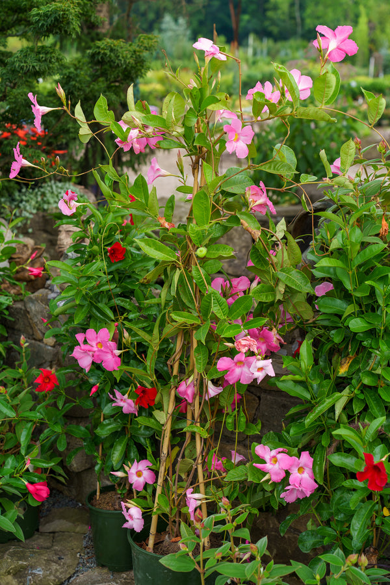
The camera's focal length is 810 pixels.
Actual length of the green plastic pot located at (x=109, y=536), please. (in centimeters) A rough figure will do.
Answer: 21
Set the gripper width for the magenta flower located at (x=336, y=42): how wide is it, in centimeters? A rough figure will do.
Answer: 9
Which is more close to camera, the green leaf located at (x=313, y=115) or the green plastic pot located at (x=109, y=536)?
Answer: green leaf
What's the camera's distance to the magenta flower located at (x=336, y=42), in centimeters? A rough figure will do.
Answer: 154
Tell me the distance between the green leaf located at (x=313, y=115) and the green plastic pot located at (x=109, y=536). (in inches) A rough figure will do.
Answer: 44
